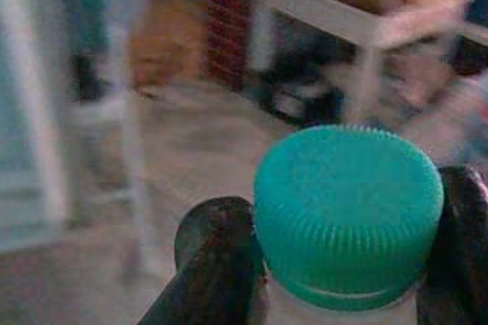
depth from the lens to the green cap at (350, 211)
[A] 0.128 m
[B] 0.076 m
[B] 0.076 m
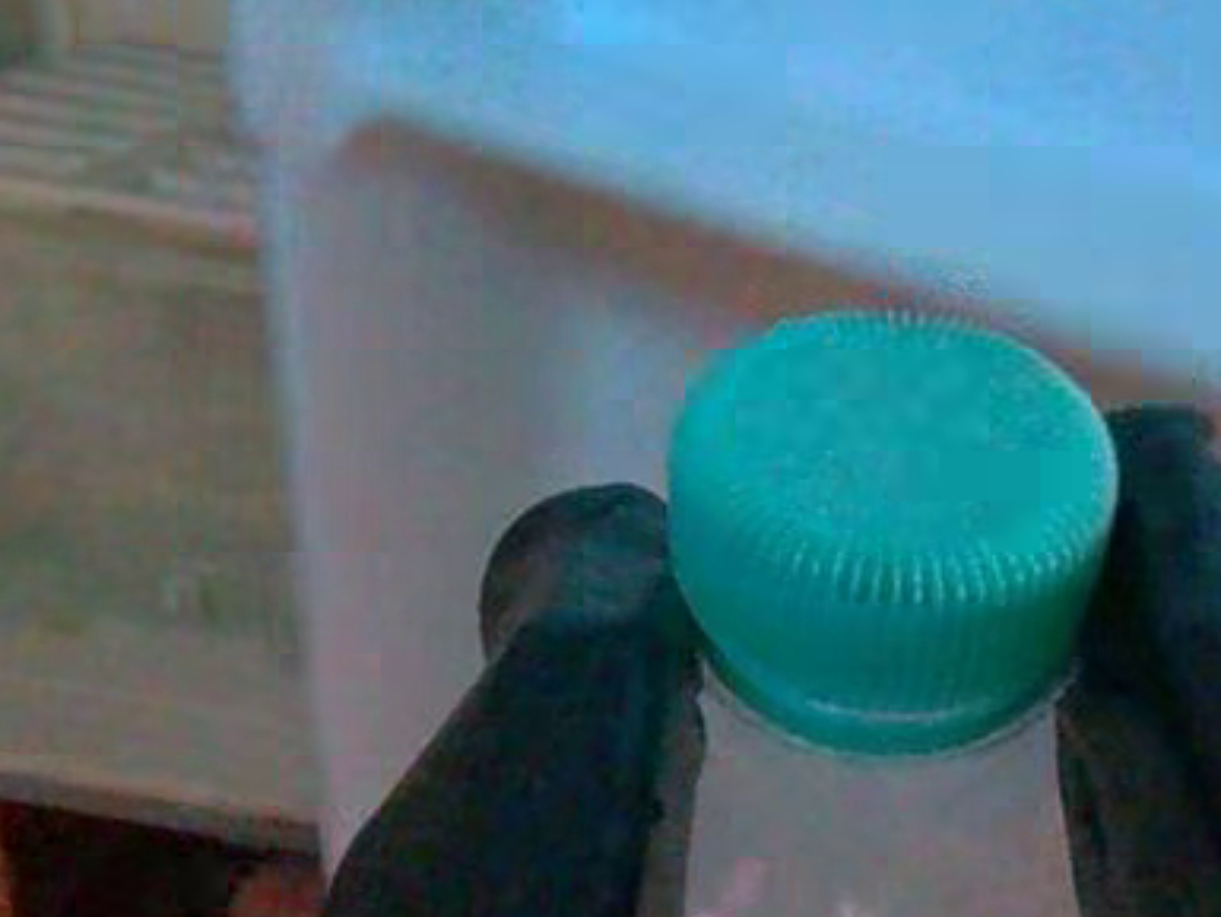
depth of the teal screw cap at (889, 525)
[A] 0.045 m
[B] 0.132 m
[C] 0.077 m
[C] 0.077 m
